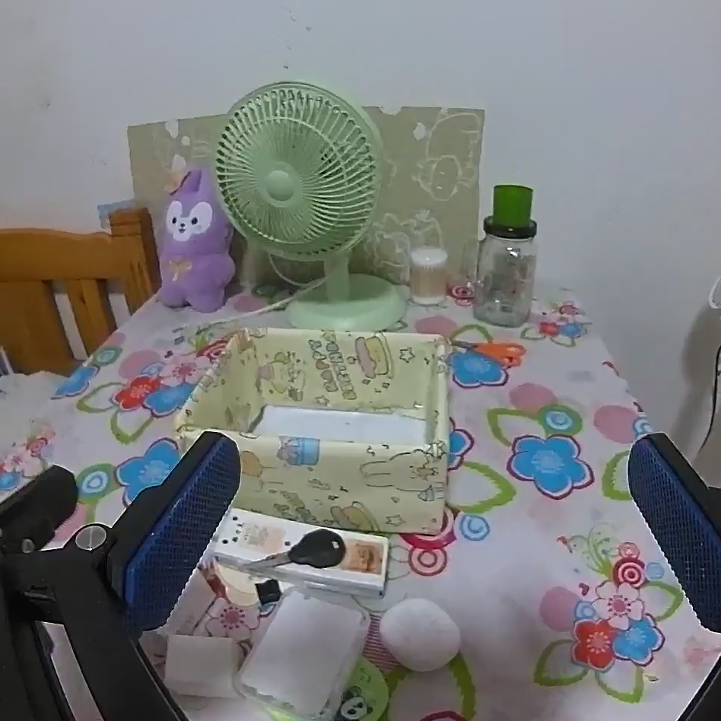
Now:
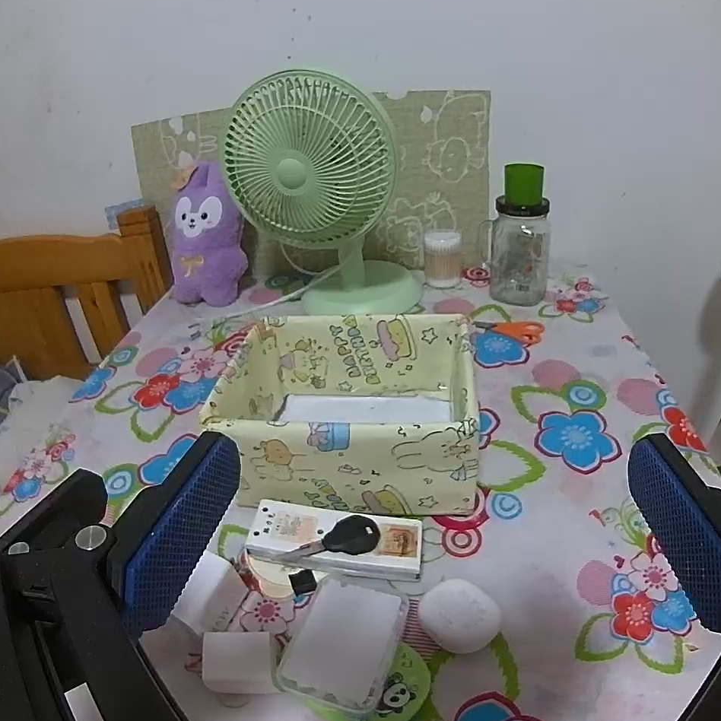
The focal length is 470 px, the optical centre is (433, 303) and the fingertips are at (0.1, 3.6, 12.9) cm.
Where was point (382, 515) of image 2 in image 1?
[350, 531]
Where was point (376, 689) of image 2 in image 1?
[332, 701]
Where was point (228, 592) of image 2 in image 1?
[195, 596]
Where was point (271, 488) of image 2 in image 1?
[243, 498]
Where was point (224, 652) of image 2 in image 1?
[188, 655]
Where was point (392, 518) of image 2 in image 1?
[359, 534]
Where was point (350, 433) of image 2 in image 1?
[320, 449]
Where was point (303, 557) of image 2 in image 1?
[269, 568]
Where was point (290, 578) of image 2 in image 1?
[256, 587]
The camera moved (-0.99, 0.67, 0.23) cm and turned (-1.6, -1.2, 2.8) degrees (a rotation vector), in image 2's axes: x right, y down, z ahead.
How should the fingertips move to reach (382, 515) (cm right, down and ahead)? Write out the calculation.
Same point in image 1: (350, 531)
Lens distortion: too large to triangulate
Depth by eye ≈ 31.0 cm
Right of the camera ≈ -3.6 cm
Down from the camera ≈ 15.2 cm
Offset = (right, down, depth) − fingertips = (-3.6, 15.2, 31.0) − (0.1, 3.6, 12.9) = (-3.7, 11.6, 18.1) cm
Between the fingers? no
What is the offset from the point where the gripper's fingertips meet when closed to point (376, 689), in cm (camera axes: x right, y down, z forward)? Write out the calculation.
Same point in image 1: (332, 701)
Lens distortion: too large to triangulate
Depth by eye ≈ 19.0 cm
Right of the camera ≈ -3.1 cm
Down from the camera ≈ 21.0 cm
Offset = (right, down, depth) − fingertips = (-3.1, 21.0, 19.0) − (0.1, 3.6, 12.9) = (-3.2, 17.4, 6.1) cm
Between the fingers? no
